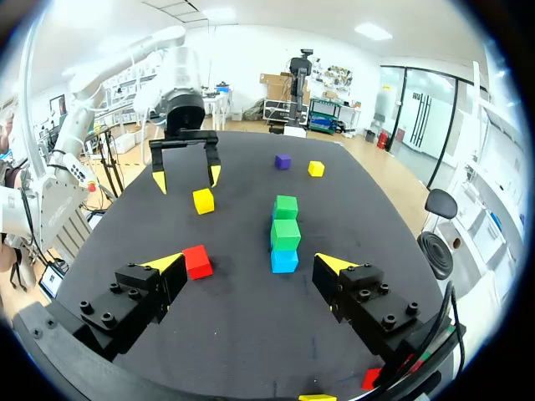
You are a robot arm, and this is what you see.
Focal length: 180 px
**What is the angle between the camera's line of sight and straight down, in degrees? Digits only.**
52

